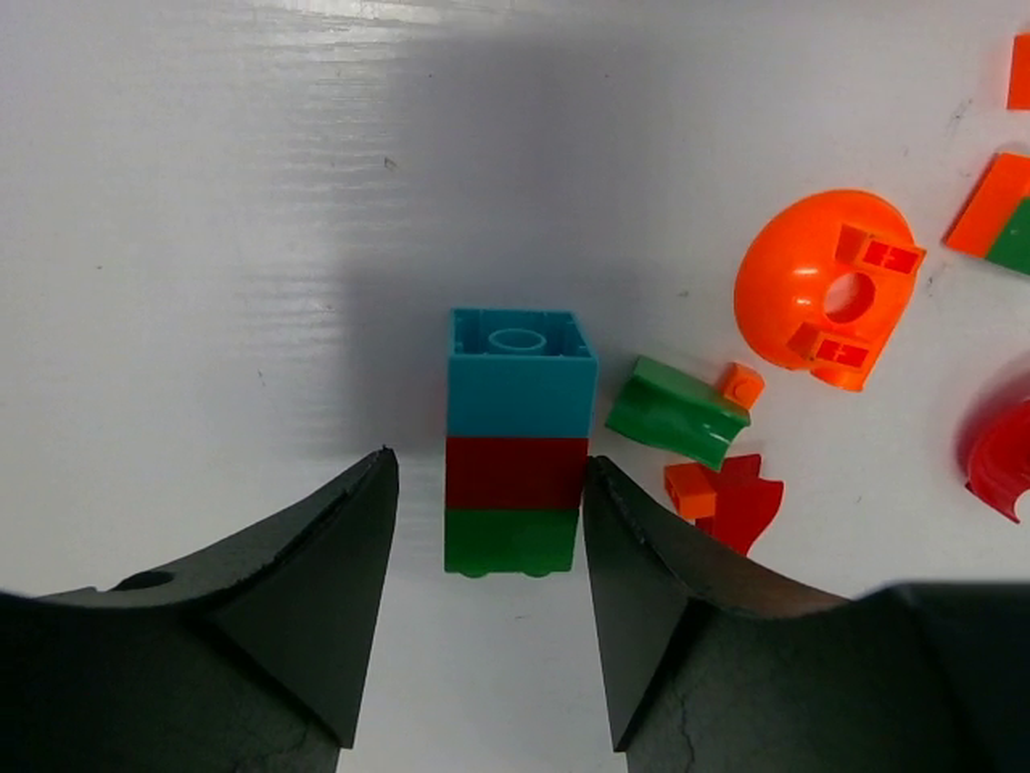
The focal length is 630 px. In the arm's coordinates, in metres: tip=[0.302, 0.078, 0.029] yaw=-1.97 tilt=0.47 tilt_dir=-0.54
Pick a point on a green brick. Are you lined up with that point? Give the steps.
Green brick: at (1009, 250)
Spot straight below the gripper: (487, 465)
Offset right in the image ≈ 0.125 m
Offset up in the image ≈ 0.047 m
Image right, in the arm's axes = (cos(yaw), sin(yaw)) = (cos(-1.97), sin(-1.97)) = (-0.389, -0.921)
Image up, in the arm's axes = (-sin(yaw), cos(yaw)) = (0.921, -0.389)
Move = offset right × image right + offset up × image up = 0.125 × (-0.389, -0.921) + 0.047 × (0.921, -0.389) = (-0.005, -0.133) m
Target = tip + move = (0.302, 0.078) + (-0.005, -0.133) = (0.297, -0.055) m
Distance to move = √((-0.005)² + (-0.133)²) = 0.133 m
Lined up (within 0.02 m)? 0.133 ≥ 0.02, so no
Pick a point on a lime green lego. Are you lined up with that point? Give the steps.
Lime green lego: at (667, 409)
Spot straight below the gripper: (487, 465)
Offset right in the image ≈ 0.045 m
Offset up in the image ≈ 0.008 m
Image right, in the arm's axes = (cos(yaw), sin(yaw)) = (cos(-1.97), sin(-1.97)) = (-0.389, -0.921)
Image up, in the arm's axes = (-sin(yaw), cos(yaw)) = (0.921, -0.389)
Move = offset right × image right + offset up × image up = 0.045 × (-0.389, -0.921) + 0.008 × (0.921, -0.389) = (-0.010, -0.045) m
Target = tip + move = (0.302, 0.078) + (-0.010, -0.045) = (0.292, 0.033) m
Distance to move = √((-0.010)² + (-0.045)²) = 0.046 m
Lined up (within 0.02 m)? 0.046 ≥ 0.02, so no
